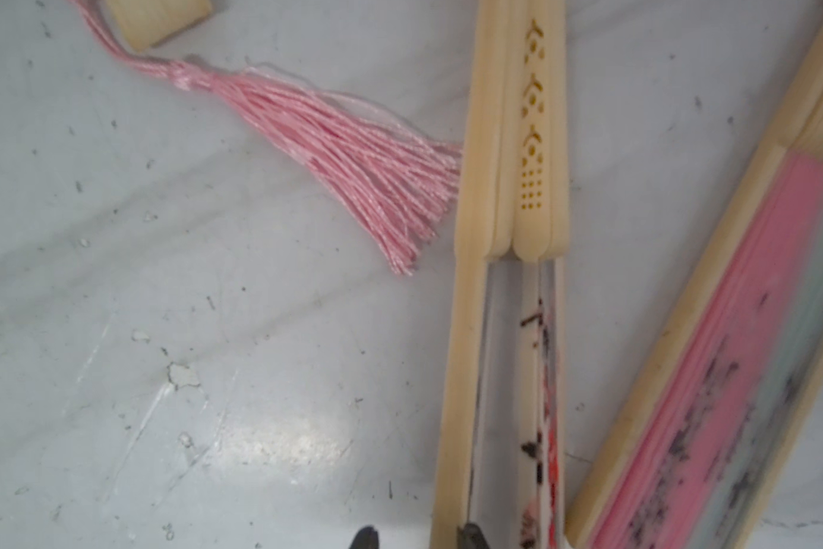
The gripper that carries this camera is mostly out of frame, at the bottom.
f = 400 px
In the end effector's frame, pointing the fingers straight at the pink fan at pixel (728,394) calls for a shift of 7.6cm right and 2.7cm up.
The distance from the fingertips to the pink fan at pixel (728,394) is 8.4cm.
